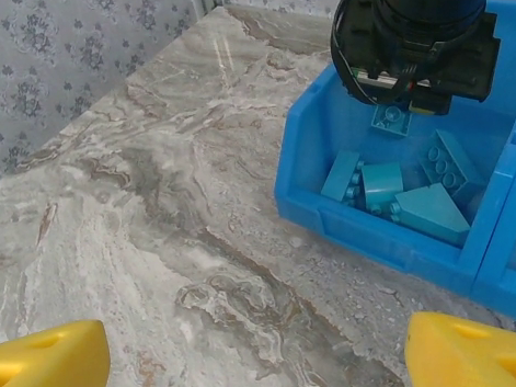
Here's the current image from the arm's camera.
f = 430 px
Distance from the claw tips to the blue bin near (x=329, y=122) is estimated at 11.0 in.
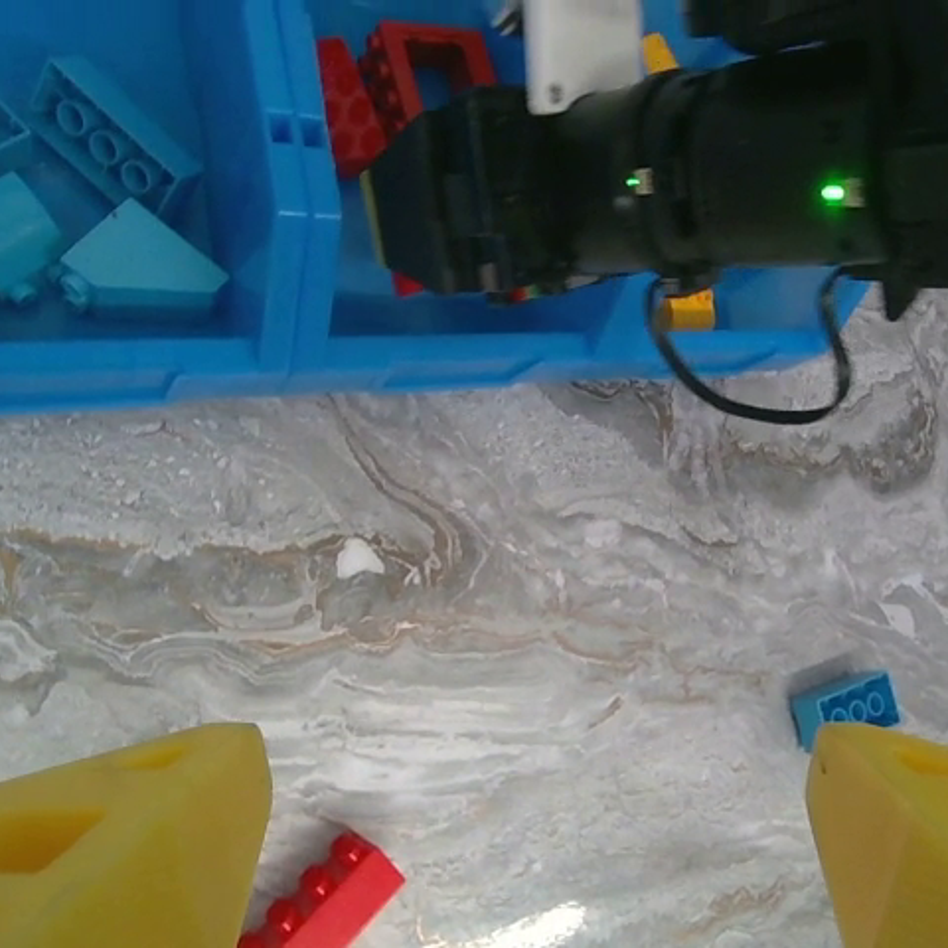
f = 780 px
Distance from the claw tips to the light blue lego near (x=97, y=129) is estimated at 13.1 in.
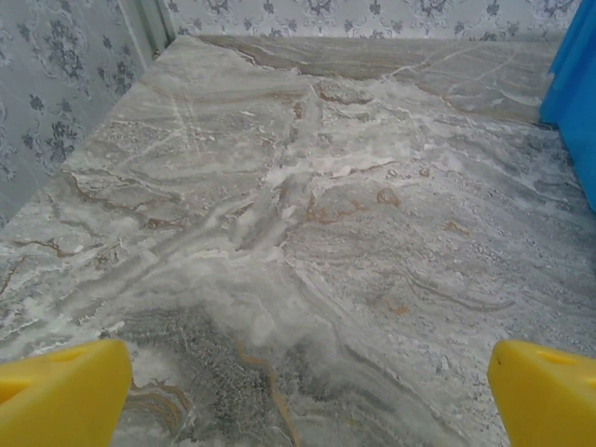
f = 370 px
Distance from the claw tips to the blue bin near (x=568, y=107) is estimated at 10.0 in.
